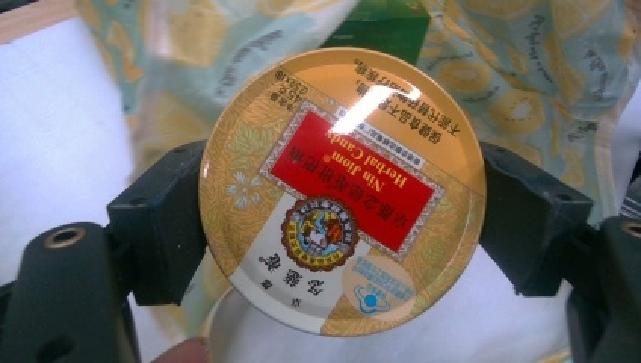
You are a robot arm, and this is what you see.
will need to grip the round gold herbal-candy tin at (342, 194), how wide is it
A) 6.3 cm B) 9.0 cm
A
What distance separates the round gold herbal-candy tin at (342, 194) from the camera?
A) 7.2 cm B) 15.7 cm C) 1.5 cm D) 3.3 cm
A
